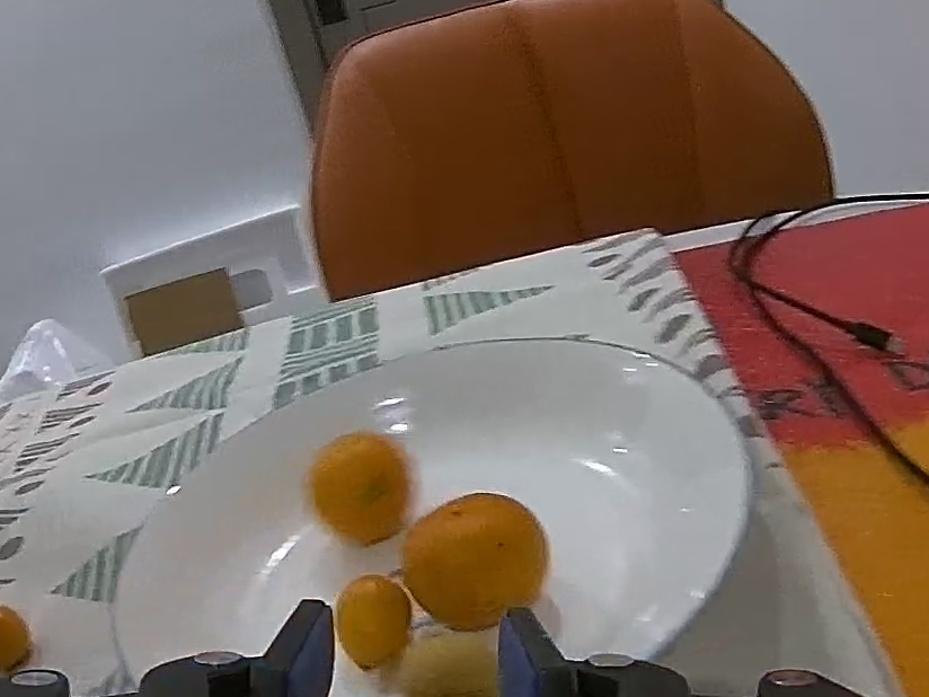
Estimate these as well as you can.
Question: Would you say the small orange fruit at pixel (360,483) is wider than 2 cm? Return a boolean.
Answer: True

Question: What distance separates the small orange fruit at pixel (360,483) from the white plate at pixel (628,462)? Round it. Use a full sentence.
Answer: A straight line from the small orange fruit at pixel (360,483) to the white plate at pixel (628,462) would be 9 cm long.

